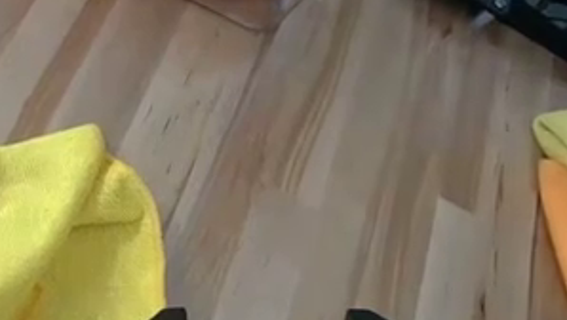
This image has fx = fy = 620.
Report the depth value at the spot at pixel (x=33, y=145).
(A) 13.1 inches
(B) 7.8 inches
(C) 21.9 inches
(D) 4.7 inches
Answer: A
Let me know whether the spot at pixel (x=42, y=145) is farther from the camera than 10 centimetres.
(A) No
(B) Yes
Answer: B
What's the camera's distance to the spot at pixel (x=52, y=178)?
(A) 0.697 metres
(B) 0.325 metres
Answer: B
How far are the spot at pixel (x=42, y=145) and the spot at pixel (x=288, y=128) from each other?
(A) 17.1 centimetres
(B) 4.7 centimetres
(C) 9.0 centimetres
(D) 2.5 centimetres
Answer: A
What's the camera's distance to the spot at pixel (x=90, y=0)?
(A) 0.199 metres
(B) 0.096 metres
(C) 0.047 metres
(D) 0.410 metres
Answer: D
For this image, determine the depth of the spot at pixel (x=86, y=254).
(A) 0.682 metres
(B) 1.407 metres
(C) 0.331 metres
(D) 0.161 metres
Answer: C
